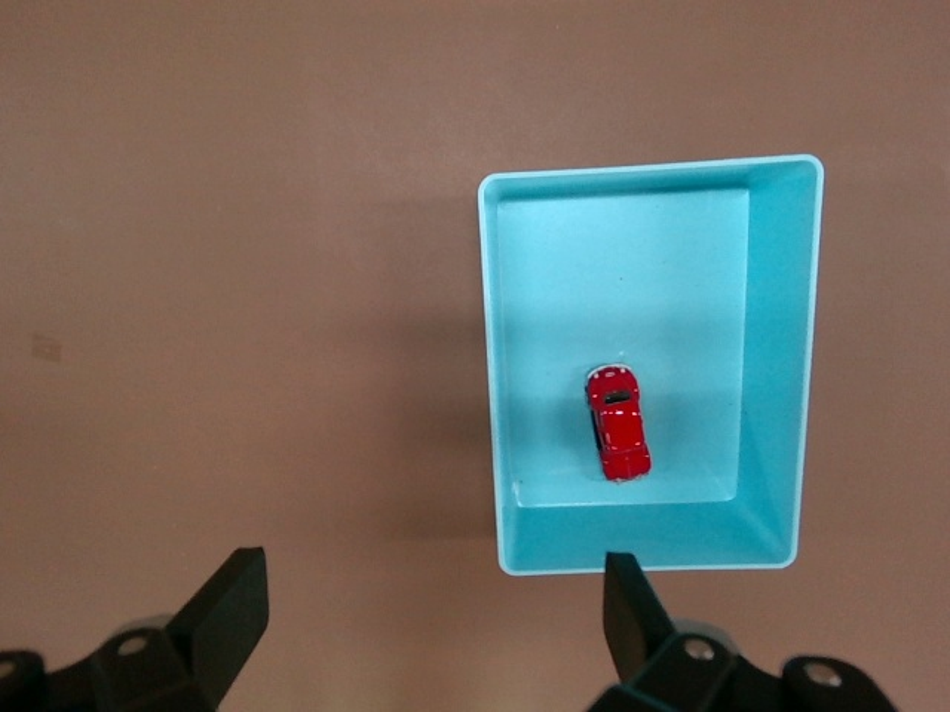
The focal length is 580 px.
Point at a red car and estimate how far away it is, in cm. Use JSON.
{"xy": [612, 386], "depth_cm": 51.1}
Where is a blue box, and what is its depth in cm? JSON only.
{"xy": [674, 270], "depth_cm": 51.4}
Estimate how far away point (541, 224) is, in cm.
51.2
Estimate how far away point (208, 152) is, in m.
0.511
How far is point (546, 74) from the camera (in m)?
0.484
